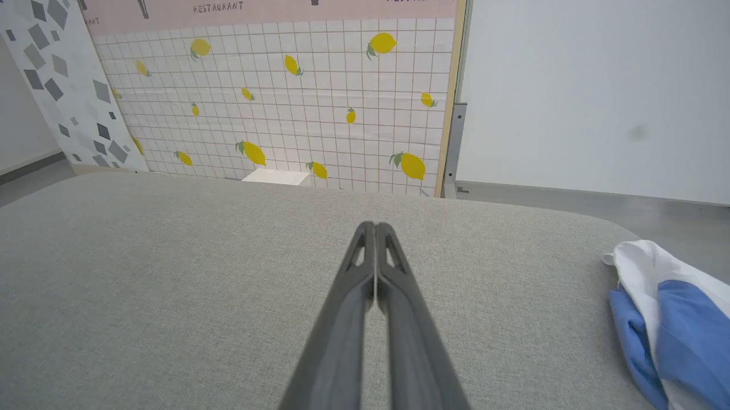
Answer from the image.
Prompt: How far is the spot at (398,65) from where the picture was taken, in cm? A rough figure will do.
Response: Close to 80 cm.

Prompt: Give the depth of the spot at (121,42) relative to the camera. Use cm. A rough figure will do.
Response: I'd say 97 cm.

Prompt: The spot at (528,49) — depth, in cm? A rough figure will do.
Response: The depth is 84 cm.

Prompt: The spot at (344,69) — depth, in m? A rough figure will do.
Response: Maybe 0.84 m.

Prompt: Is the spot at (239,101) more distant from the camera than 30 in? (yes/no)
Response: Yes

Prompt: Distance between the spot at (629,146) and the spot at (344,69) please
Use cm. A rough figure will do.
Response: About 96 cm apart.

